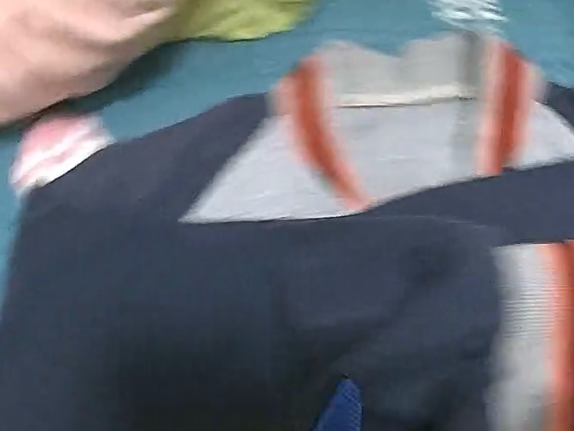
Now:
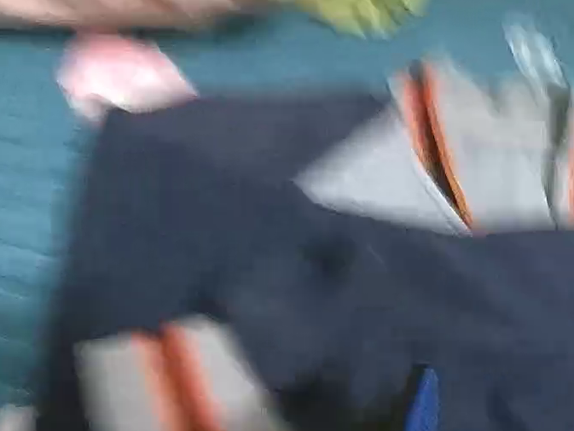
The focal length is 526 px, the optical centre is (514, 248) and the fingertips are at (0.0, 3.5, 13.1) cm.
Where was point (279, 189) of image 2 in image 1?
[166, 219]
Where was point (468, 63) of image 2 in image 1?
[380, 30]
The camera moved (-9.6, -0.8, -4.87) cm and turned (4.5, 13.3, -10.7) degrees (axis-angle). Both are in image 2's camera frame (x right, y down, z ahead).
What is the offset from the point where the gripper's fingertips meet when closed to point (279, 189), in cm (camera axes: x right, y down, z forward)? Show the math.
Match in image 1: (166, 219)
Lens distortion: too large to triangulate
Depth by eye ≈ 21.2 cm
Right of the camera ≈ -10.2 cm
Down from the camera ≈ -2.6 cm
Offset = (right, down, depth) - fingertips = (-10.2, -2.6, 21.2) - (0.0, 3.5, 13.1) = (-10.2, -6.1, 8.1) cm
Would closing now pinch that exact spot? no
